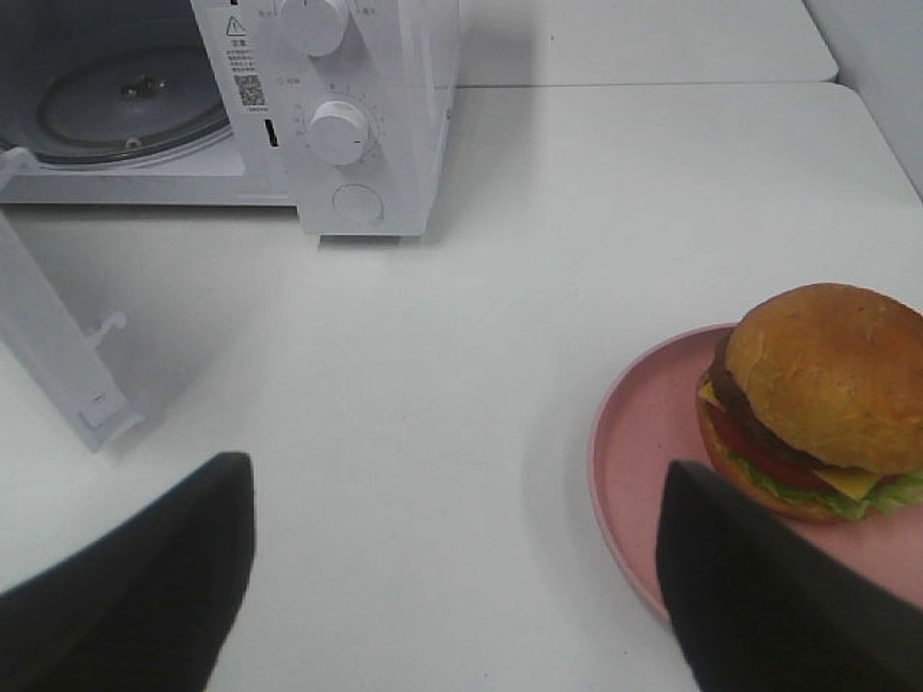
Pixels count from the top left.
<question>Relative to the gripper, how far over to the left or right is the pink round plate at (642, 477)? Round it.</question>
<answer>Right 10 centimetres</answer>
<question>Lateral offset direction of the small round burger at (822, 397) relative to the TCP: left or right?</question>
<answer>Right</answer>
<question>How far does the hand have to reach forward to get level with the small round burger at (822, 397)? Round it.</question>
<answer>Around 18 centimetres</answer>
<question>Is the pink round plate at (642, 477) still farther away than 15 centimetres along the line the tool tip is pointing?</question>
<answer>Yes</answer>
